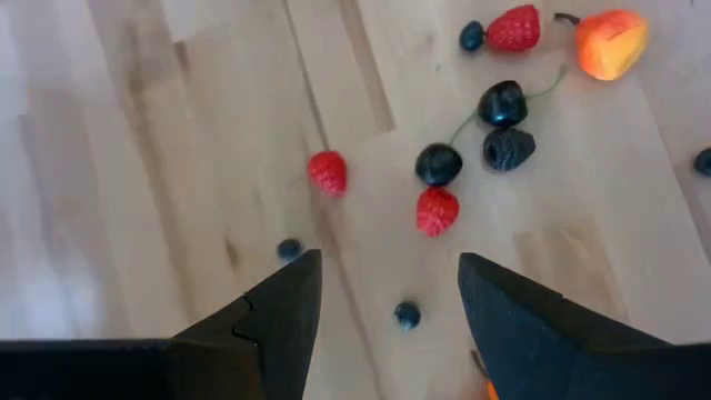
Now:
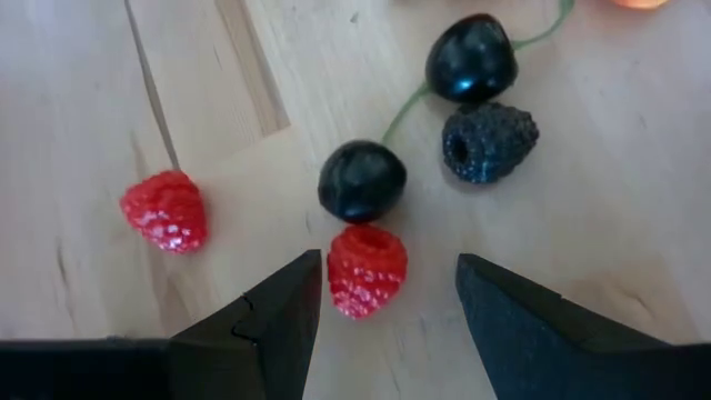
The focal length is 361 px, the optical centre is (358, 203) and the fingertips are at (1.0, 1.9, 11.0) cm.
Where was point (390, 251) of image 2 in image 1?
[451, 202]
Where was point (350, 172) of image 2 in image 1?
[433, 161]
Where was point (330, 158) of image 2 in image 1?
[422, 152]
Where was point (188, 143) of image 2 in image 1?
[335, 133]
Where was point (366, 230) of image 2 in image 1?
[439, 190]
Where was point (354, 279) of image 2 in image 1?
[432, 213]
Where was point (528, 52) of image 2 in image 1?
[536, 100]
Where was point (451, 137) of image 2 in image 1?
[488, 145]
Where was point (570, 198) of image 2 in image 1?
[549, 181]
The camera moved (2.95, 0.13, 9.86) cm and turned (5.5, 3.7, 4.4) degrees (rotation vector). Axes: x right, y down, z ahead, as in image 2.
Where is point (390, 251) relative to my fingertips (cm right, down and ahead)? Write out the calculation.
Same point in image 1: (451, 202)
Lens distortion: small
With the camera's turn undone = (451, 202) rotated by (-5.5, -3.7, -4.4) degrees = (428, 230)
Disparity in x = 428 - 390 = 38 px
Pixels from centre = 428 - 358 = 70 px
Depth = (focal length * move right - pixels from centre * move ahead) / disparity = (361 * 2.95 - 70 * 9.86) / 38 = (1064.95 - 690.2) / 38 = 374.75 / 38 = 9.9 cm
Right of the camera = (x - centre x) * depth / focal length = (390 - 358) * 9.9 / 361 = 0.9 cm
Down from the camera = (y - centre y) * depth / focal length = (251 - 203) * 9.9 / 361 = 1.3 cm
Offset = (right, down, depth) - fingertips = (0.9, 1.3, 9.9) - (1.0, 1.9, 11.0) = (-0.1, -0.6, -1.1) cm
If I closed now, would that point be between the fingertips? yes
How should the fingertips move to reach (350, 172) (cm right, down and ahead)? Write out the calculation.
Same point in image 1: (433, 161)
Lens distortion: small
With the camera's turn undone = (433, 161) rotated by (-5.5, -3.7, -4.4) degrees = (406, 191)
Disparity in x = 406 - 350 = 56 px
Pixels from centre = 406 - 358 = 48 px
Depth = (focal length * move right - pixels from centre * move ahead) / disparity = (361 * 2.95 - 48 * 9.86) / 56 = (1064.95 - 473.28) / 56 = 591.67 / 56 = 10.6 cm
Right of the camera = (x - centre x) * depth / focal length = (350 - 358) * 10.6 / 361 = -0.2 cm
Down from the camera = (y - centre y) * depth / focal length = (172 - 203) * 10.6 / 361 = -0.9 cm
Offset = (right, down, depth) - fingertips = (-0.2, -0.9, 10.6) - (1.0, 1.9, 11.0) = (-1.2, -2.8, -0.4) cm
If I closed now, would that point be between the fingertips? no
